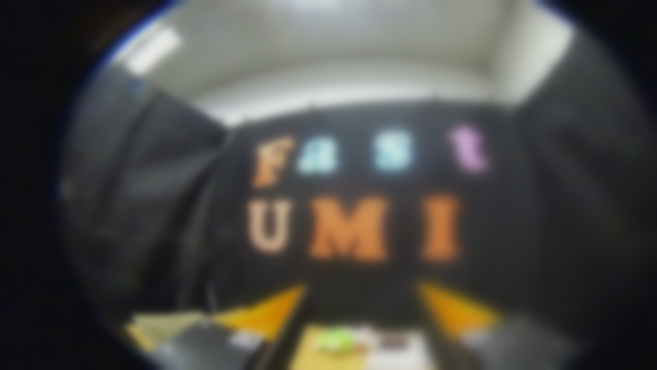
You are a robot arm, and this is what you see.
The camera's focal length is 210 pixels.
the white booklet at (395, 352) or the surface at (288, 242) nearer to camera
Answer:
The white booklet at (395, 352) sits closer.
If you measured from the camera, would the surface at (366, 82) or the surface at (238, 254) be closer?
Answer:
The closer one is the surface at (238, 254).
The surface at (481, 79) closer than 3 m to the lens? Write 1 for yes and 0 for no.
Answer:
1
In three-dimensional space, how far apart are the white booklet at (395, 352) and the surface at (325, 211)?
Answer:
Just about 0.753 m.
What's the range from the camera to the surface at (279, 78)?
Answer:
Roughly 2.103 m.
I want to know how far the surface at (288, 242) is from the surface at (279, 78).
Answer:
It's about 2.116 m.
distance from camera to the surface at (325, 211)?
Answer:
0.986 m, roughly.
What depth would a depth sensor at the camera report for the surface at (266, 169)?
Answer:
Depth: 1.238 m.
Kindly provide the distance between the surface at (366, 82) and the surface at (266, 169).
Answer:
About 1.340 m, straight-line.
